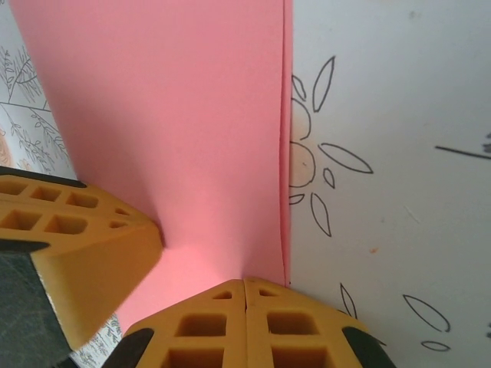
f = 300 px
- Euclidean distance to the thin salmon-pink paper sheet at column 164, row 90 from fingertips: 0.064 metres
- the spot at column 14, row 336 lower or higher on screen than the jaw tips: lower
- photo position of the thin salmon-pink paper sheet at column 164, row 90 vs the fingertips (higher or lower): higher
